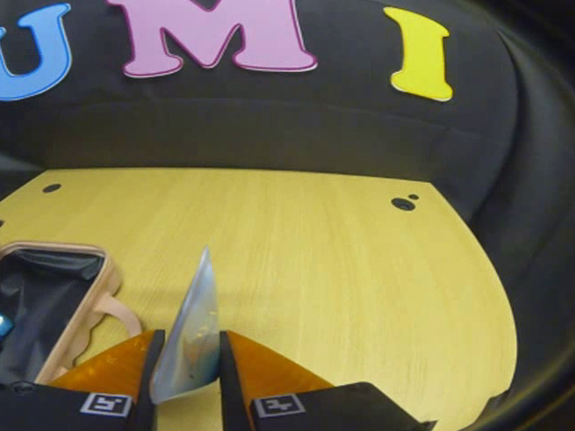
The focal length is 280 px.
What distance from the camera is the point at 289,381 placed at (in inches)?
3.49

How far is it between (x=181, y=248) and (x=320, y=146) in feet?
1.419

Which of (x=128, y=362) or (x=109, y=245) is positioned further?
(x=109, y=245)

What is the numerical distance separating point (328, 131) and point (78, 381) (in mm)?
658

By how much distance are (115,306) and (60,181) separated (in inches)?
23.23

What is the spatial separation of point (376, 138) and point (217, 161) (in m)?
0.422

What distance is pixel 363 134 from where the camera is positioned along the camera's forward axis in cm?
62.5

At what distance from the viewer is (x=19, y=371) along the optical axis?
14.5 centimetres

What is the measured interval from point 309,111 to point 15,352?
73.1cm

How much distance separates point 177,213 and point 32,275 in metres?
0.306

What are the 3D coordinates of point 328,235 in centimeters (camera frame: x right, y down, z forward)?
(7.6, 3.9, 49.5)

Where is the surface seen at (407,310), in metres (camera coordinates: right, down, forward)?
(0.204, 0.149, 0.361)

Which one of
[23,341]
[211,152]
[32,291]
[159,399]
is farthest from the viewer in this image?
[211,152]

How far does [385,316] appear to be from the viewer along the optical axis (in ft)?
1.145

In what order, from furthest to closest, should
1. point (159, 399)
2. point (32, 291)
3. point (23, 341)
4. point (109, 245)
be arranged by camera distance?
point (109, 245) > point (32, 291) > point (23, 341) > point (159, 399)

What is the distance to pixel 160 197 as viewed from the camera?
0.546m

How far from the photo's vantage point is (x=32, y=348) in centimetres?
18.1

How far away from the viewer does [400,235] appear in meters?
0.532

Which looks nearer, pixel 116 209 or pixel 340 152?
pixel 116 209

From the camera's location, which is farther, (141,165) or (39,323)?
(141,165)

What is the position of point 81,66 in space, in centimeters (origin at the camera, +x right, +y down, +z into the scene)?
(-39.5, -41.2, 38.4)

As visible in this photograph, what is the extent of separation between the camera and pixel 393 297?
385mm

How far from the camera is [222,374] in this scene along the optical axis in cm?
9.2
